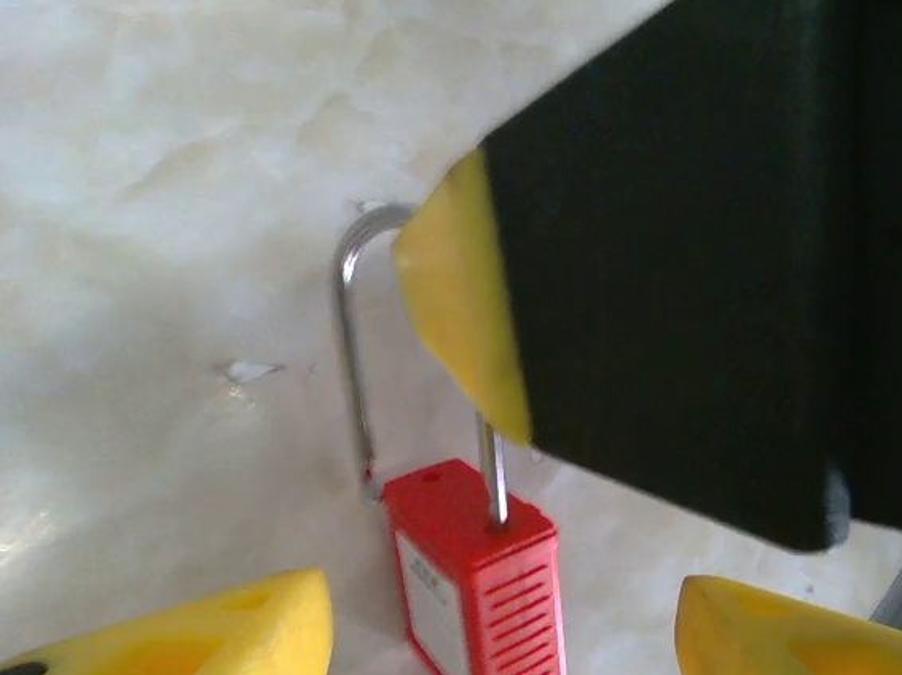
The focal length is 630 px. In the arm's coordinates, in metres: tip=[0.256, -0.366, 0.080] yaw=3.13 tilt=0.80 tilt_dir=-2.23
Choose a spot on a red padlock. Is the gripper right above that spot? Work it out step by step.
Red padlock: pixel (478, 600)
Where the gripper would land: (436, 582)
Error right in the picture ~ 0.006 m
Error up in the picture ~ -0.003 m
Picture right, in the arm's axes = (cos(yaw), sin(yaw)) = (cos(3.13), sin(3.13)) = (-1.000, 0.012)
Picture up, in the arm's axes = (-sin(yaw), cos(yaw)) = (-0.012, -1.000)
Move = error right * picture right + error up * picture up = 0.006 * (-1.000, 0.012) + (-0.003) * (-0.012, -1.000) = (-0.006, 0.003) m
Target = tip + move = (0.256, -0.366) + (-0.006, 0.003) = (0.250, -0.363) m
Length of the move = sqrt((-0.006)**2 + 0.003**2) = 0.007 m
Lined up (within 0.02 m)? 0.007 < 0.02, so yes
